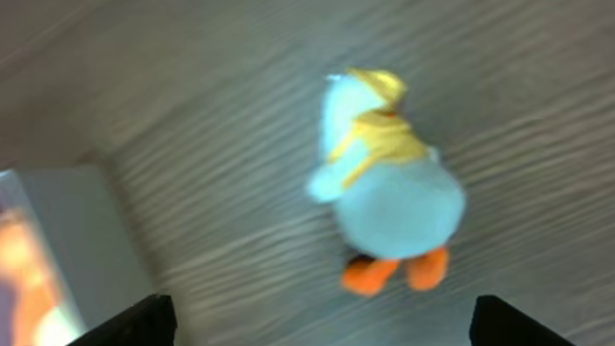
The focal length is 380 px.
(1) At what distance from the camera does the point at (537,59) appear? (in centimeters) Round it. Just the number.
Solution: 27
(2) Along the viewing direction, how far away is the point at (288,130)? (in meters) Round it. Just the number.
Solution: 0.30
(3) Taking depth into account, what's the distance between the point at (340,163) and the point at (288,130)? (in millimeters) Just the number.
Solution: 75
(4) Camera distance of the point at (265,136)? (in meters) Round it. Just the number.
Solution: 0.30
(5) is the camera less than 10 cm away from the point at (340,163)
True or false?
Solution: False.
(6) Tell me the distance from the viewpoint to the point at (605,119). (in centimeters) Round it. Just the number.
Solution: 27
